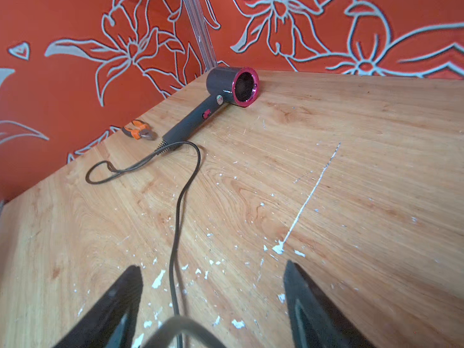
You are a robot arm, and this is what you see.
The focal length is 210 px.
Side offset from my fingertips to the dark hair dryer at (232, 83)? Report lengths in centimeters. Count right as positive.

3.3

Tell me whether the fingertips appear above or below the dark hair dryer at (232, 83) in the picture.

below

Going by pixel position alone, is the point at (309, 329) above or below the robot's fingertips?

below

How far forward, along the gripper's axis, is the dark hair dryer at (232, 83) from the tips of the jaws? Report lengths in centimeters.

39.2

